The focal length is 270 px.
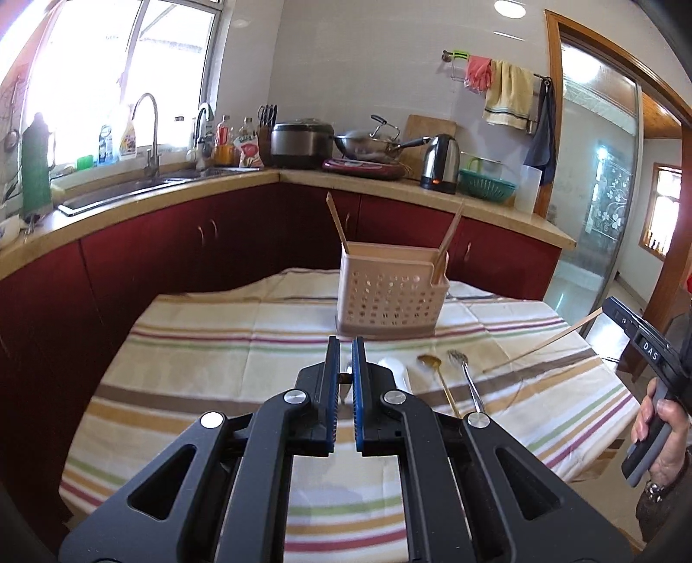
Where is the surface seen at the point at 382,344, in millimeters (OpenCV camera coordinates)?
(60, 110, 435)

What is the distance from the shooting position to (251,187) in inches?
34.16

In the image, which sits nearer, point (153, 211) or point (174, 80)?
point (153, 211)

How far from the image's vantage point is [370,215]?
0.92m

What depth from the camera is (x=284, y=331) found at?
441 mm

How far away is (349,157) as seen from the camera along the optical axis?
1.07 m

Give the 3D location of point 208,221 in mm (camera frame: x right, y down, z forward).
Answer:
(-424, -178, 729)

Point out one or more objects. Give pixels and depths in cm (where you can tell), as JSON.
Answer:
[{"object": "gold spoon", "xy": [430, 360], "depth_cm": 40.5}, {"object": "metal fork", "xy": [465, 377], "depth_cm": 37.7}, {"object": "striped tablecloth", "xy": [216, 347], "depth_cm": 38.0}, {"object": "pink perforated utensil basket", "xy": [389, 295], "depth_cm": 41.5}, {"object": "white spoon", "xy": [396, 368]}]

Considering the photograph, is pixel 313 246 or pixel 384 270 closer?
pixel 384 270

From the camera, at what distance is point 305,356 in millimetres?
393

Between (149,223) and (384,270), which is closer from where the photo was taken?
(384,270)

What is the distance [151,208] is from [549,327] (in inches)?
41.00

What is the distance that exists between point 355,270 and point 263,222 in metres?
0.73

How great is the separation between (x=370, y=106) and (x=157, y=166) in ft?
3.71

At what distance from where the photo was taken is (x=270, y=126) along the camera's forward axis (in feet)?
3.89

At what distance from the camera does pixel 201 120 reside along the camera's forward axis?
1.01 m

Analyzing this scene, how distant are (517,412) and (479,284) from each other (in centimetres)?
62.0

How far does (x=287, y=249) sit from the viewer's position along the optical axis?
111.9 centimetres
